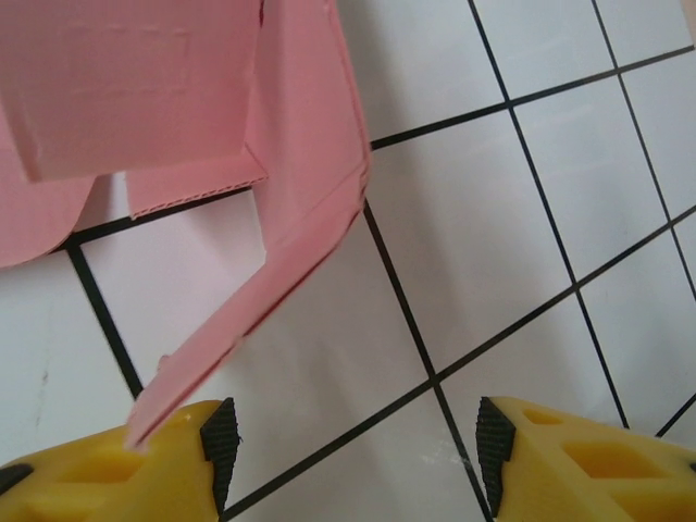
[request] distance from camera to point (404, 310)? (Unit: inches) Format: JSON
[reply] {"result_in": 6.9}
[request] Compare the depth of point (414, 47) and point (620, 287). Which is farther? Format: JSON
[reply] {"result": "point (620, 287)"}
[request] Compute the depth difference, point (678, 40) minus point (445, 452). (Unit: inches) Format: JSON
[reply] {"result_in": 4.5}
